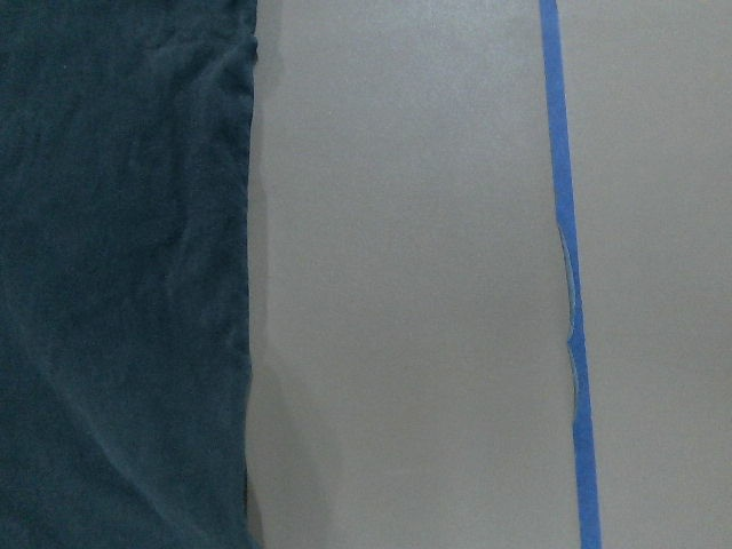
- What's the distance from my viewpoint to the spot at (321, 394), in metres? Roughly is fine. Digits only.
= 0.27
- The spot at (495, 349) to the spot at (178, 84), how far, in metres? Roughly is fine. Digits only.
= 0.22
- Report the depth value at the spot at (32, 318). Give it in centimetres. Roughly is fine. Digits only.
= 28
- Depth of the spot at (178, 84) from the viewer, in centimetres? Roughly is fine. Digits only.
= 29
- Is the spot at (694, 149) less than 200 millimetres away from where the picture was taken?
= Nope
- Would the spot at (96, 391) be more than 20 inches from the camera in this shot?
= Nope
